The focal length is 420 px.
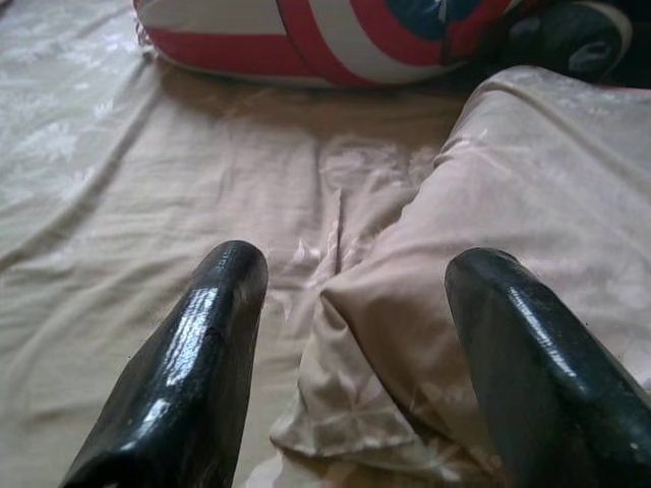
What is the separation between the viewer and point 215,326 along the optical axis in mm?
66

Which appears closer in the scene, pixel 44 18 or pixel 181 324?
pixel 181 324

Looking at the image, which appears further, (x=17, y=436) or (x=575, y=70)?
(x=575, y=70)

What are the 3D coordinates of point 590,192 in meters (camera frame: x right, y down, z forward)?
(0.263, -0.051, 0.402)

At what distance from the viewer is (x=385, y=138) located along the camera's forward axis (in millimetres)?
635

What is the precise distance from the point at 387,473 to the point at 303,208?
12.05 inches

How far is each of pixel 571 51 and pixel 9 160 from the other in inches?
31.26

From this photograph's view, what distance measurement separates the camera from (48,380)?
1.107ft

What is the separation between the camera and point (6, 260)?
0.41 m

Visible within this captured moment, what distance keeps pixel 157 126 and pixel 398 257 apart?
17.53 inches

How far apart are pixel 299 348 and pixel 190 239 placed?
0.594 feet

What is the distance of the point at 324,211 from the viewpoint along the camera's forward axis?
0.51 m

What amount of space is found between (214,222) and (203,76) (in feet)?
1.16

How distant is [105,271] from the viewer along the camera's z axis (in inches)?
16.38

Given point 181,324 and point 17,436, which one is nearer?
point 181,324

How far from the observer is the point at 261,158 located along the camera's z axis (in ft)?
1.88

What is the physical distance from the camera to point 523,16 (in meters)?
0.64

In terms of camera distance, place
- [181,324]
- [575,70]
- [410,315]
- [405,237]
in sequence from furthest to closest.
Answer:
1. [575,70]
2. [405,237]
3. [410,315]
4. [181,324]

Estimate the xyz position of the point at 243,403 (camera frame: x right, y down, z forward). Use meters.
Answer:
(-0.016, 0.031, 0.079)

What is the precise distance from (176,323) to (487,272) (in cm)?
6.2

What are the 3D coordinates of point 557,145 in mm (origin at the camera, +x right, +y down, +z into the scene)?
(270, -114, 470)

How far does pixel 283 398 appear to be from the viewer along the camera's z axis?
0.34 metres

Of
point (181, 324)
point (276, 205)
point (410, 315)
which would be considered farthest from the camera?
point (276, 205)
